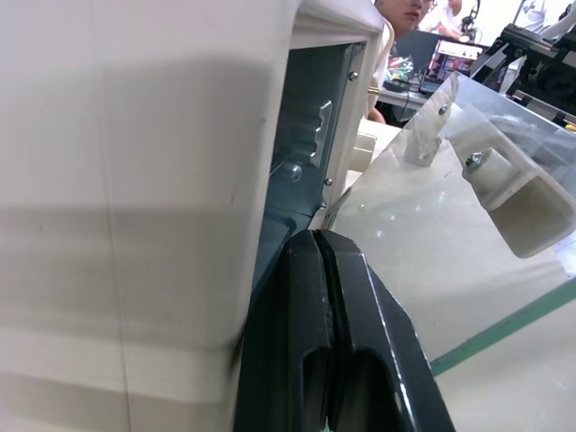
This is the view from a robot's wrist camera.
### Depth to point <215, 72>, please. [millimetres]
~53 mm.

### distance from camera to point <351, 85>? [millimetres]
~220 mm.

### Please verify whether the lens is less than 100 mm from point <167, 349>.
Yes.

